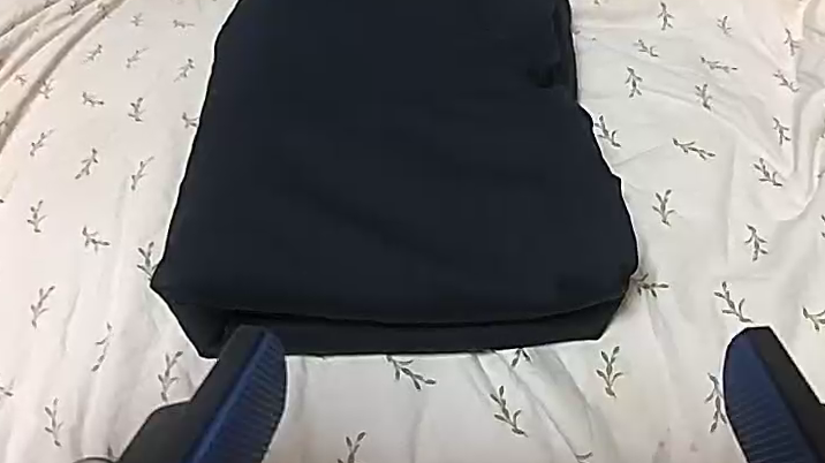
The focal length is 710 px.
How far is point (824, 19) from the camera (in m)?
0.50
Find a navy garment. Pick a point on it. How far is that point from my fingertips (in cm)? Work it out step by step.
Where the fingertips would meet: at (512, 339), depth ~ 12.9 cm
Navy garment: at (398, 177), depth ~ 34.5 cm
Forward = object depth - fingertip depth = 34.5 - 12.9 = 21.6 cm
Right of the fingertips ~ -5.4 cm
Down from the fingertips ~ -2.0 cm
Total distance = sqrt(forward**2 + right**2 + down**2) = sqrt(21.6**2 + (-5.4)**2 + (-2.0)**2) = 22.4 cm
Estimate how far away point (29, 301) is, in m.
0.32
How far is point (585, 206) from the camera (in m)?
0.34
